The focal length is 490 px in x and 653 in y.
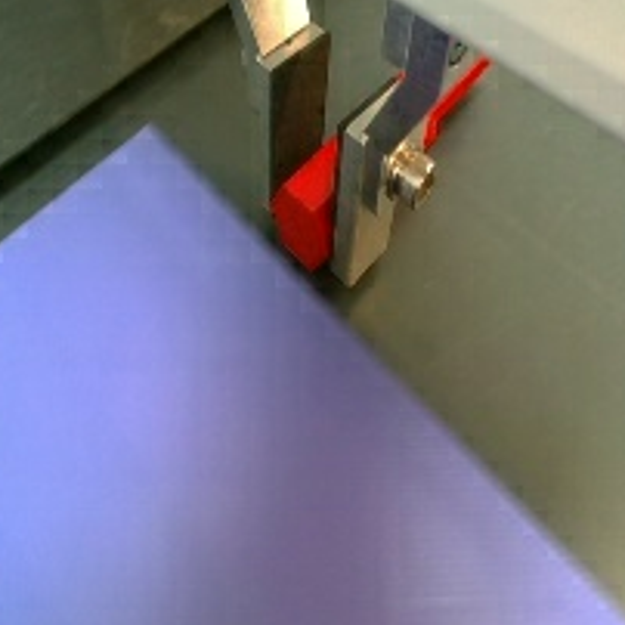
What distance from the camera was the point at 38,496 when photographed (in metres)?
0.06

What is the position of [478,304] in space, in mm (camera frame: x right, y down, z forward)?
(49, -2, 147)

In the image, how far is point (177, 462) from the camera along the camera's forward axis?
0.07 metres

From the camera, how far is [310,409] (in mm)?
71

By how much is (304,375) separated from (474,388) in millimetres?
77

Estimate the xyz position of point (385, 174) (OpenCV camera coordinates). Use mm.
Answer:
(18, -25, 121)

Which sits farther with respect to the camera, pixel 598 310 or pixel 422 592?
pixel 598 310

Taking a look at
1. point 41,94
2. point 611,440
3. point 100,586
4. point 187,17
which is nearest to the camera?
point 100,586

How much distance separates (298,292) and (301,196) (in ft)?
0.23

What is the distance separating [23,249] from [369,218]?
0.08m

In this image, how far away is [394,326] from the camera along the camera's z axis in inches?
5.63

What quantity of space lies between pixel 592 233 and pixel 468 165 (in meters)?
0.04

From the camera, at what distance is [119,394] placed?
0.232 ft

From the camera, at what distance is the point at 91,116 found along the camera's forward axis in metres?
0.18

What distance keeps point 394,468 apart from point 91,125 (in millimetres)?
159

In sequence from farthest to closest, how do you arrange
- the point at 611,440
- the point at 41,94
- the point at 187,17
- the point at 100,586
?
the point at 187,17 > the point at 41,94 > the point at 611,440 > the point at 100,586

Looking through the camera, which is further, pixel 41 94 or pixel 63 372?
pixel 41 94

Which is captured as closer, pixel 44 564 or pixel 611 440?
pixel 44 564

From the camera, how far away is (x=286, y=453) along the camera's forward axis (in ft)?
0.22

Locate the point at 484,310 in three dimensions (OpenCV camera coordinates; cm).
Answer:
(5.1, 0.0, 14.6)

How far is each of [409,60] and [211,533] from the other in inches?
3.24

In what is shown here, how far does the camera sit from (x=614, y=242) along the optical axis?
16.0 centimetres

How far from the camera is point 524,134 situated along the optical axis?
181 mm
